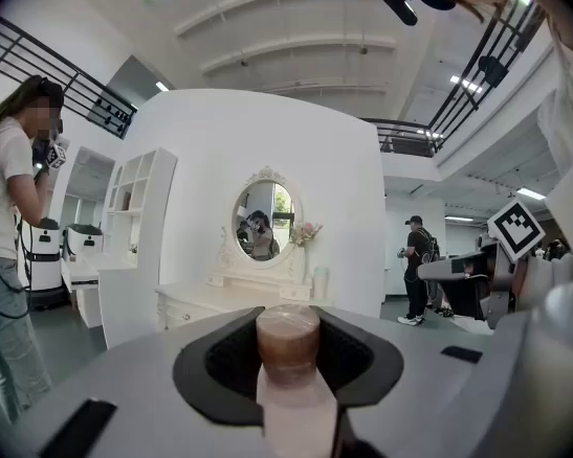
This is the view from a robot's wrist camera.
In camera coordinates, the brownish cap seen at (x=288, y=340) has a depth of 7.7 cm.
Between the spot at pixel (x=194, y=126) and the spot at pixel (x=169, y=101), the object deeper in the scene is the spot at pixel (x=169, y=101).
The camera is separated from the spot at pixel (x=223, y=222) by 114.2 cm.
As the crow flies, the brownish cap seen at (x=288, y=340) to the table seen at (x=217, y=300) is 78.9 cm.
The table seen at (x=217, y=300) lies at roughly 72.0 cm from the camera.
